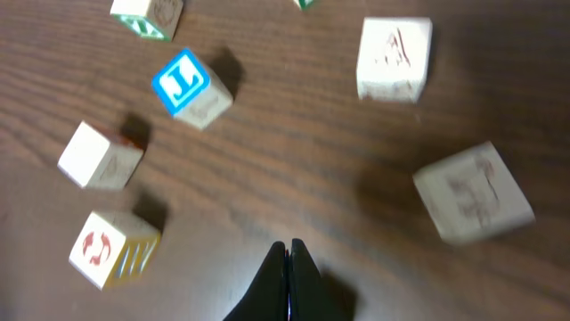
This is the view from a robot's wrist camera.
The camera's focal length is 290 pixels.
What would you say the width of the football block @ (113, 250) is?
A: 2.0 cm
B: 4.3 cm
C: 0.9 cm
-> B
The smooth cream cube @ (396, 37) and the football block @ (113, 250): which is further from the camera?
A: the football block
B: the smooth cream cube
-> A
